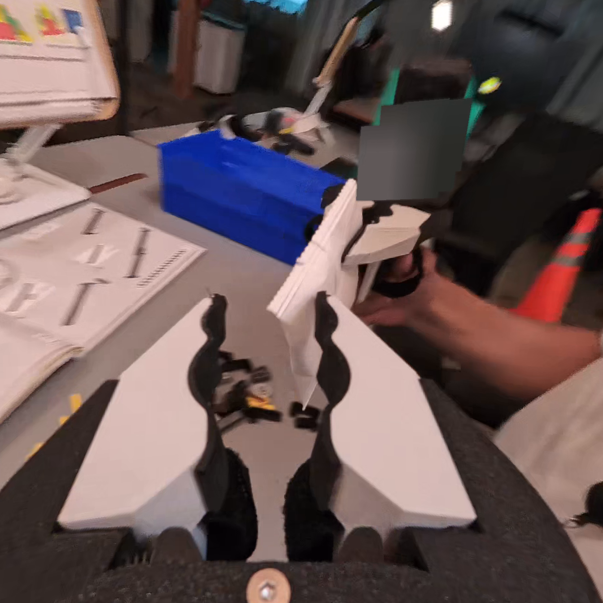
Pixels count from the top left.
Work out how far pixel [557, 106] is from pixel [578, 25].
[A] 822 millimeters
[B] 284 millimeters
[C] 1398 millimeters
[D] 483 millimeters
[A] 822 millimeters
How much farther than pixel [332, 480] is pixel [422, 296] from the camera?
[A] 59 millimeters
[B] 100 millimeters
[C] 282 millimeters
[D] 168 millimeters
[C] 282 millimeters
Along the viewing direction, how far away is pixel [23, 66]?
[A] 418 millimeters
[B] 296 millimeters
[A] 418 millimeters
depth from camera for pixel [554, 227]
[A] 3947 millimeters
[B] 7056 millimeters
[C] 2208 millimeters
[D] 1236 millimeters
[A] 3947 millimeters
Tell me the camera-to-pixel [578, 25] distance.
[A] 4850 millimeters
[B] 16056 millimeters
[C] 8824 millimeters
[A] 4850 millimeters
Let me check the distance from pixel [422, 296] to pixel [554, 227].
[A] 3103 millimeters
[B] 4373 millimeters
[B] 4373 millimeters
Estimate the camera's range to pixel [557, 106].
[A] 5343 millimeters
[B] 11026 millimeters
[A] 5343 millimeters
